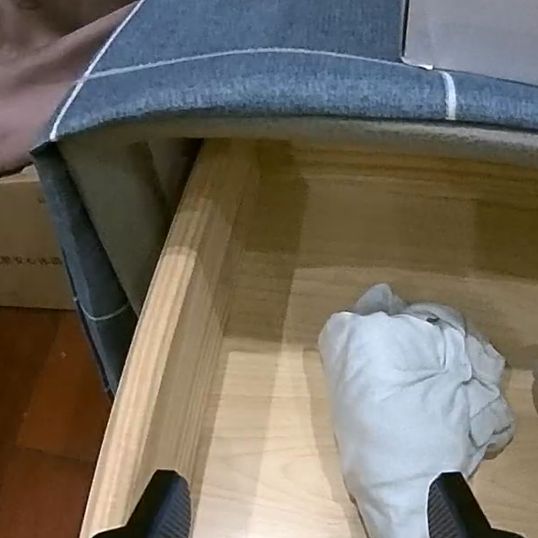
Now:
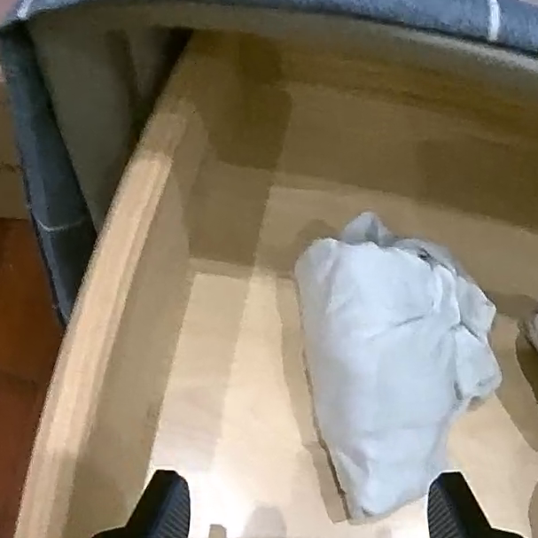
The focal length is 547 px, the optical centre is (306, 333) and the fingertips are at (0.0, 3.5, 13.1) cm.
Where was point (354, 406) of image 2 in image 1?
[374, 460]
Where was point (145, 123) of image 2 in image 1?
[171, 221]
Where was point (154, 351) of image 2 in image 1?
[193, 422]
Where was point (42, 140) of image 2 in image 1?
[81, 242]
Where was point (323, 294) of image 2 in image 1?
[341, 362]
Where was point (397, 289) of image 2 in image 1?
[408, 351]
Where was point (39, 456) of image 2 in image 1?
[88, 518]
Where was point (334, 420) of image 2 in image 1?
[357, 474]
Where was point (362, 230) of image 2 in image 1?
[375, 300]
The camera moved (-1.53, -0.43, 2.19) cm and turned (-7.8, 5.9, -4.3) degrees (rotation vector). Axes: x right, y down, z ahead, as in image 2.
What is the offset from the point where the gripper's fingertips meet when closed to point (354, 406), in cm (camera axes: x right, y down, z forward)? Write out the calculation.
Match in image 1: (374, 460)
Lens distortion: small
Without the rotation = (374, 460) rotated by (7.8, -5.9, 4.3) degrees = (310, 385)
Parallax in x = 310 - 354 = -44 px
Pixels from centre = 310 - 306 = 4 px
Depth = (focal length * move right - pixels from centre * move ahead) / parallax = (547 * (-1.53) - 4 * 2.19) / (-44) = (-836.91 - 8.76) / (-44) = -845.67 / (-44) = 19.2 cm
Right of the camera = (x - centre x) * depth / focal length = (354 - 306) * 19.2 / 547 = 1.7 cm
Down from the camera = (y - centre y) * depth / focal length = (406 - 333) * 19.2 / 547 = 2.6 cm
From the fingertips = (right, down, depth) - fingertips = (1.7, 2.6, 19.2) - (0.0, 3.5, 13.1) = (1.7, -0.9, 6.1) cm
Would closing now pinch that exact spot? no
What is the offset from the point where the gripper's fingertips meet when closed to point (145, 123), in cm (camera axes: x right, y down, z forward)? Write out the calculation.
Match in image 1: (171, 221)
Lens distortion: too large to triangulate
Estimated depth ≈ 20.3 cm
Right of the camera ≈ -6.5 cm
Down from the camera ≈ -8.5 cm
From the fingertips = (right, down, depth) - fingertips = (-6.5, -8.5, 20.3) - (0.0, 3.5, 13.1) = (-6.5, -12.0, 7.2) cm
Would closing now pinch that exact spot? no
